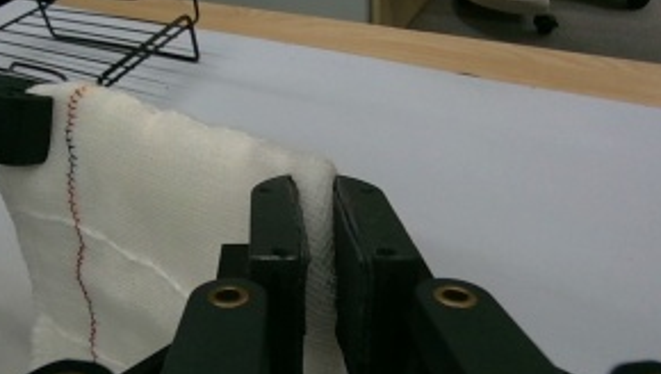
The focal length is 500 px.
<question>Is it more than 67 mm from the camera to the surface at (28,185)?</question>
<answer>Yes</answer>
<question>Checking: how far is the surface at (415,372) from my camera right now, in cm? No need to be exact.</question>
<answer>The surface at (415,372) sits about 7 cm away.</answer>
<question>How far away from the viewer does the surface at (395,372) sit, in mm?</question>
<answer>It's roughly 80 mm from the lens.</answer>
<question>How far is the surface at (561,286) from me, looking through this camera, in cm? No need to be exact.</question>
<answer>Somewhere near 24 cm.</answer>
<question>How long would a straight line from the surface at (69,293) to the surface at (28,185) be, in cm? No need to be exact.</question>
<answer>Close to 4 cm.</answer>
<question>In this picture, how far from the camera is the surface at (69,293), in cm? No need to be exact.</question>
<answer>The surface at (69,293) sits about 17 cm away.</answer>
